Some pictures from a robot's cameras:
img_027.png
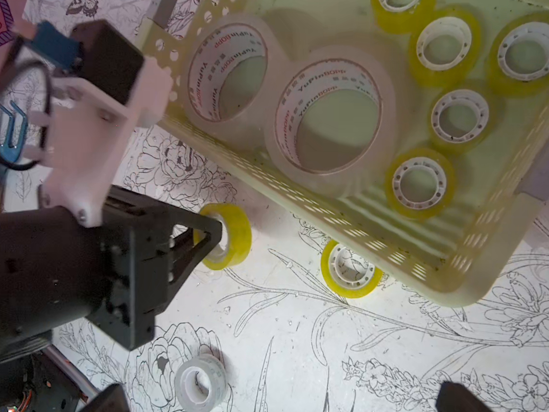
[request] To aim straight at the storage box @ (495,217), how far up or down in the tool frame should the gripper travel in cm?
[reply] 1.2 cm up
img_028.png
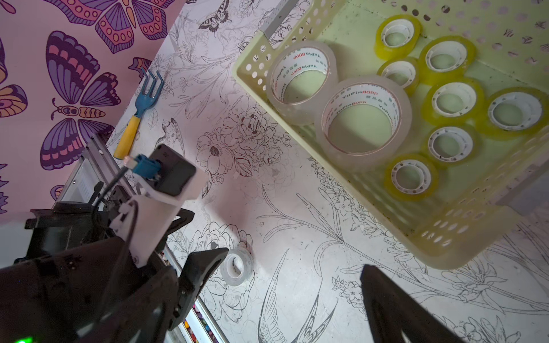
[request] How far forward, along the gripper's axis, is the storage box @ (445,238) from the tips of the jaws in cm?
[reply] 5.5 cm
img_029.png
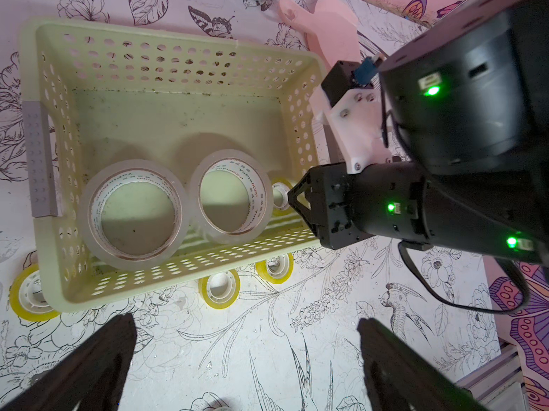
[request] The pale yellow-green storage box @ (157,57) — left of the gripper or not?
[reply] yes
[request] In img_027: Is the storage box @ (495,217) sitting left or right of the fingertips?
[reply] right
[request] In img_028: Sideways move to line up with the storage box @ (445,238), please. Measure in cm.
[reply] 14.2 cm to the right
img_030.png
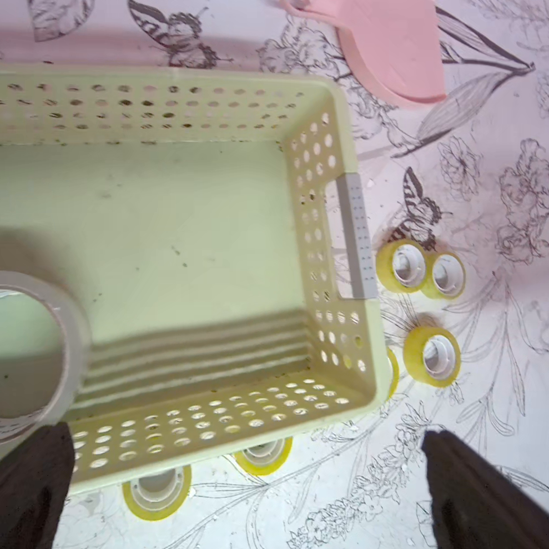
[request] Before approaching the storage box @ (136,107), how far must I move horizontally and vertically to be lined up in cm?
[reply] 7.6 cm to the left and 4.7 cm up
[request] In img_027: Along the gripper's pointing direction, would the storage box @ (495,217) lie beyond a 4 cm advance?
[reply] yes
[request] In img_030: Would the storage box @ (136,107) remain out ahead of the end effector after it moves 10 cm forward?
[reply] yes
